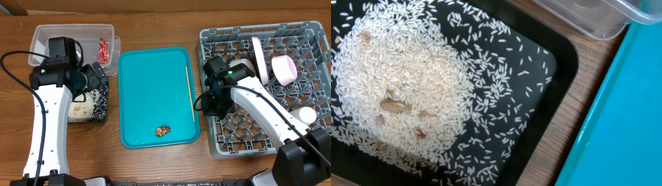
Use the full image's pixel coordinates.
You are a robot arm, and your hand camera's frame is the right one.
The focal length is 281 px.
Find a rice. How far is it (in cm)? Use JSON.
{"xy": [400, 90], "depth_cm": 25.1}
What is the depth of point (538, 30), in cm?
24.9
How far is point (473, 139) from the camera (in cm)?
26.7
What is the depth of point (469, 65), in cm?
25.8
